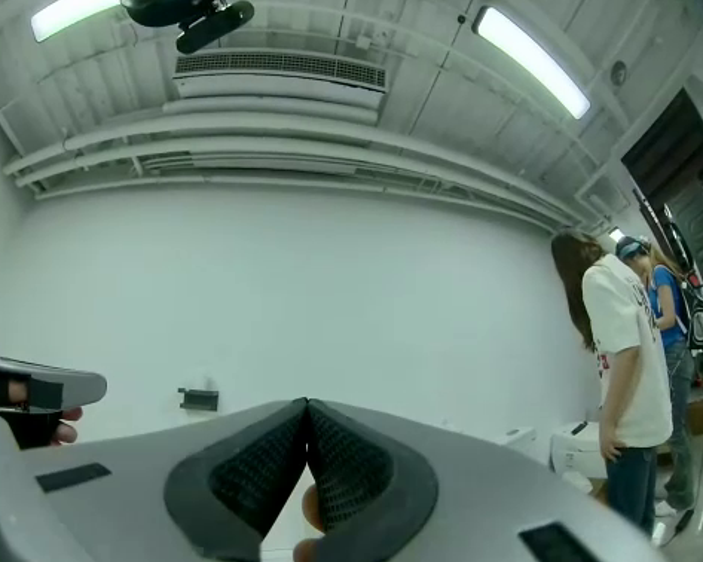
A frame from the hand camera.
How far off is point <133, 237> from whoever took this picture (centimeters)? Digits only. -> 109
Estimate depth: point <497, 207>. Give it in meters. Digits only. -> 2.13
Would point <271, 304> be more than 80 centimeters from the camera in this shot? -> Yes
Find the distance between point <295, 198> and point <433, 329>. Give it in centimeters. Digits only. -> 134
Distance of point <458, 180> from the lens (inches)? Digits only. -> 71
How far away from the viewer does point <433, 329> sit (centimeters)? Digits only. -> 139
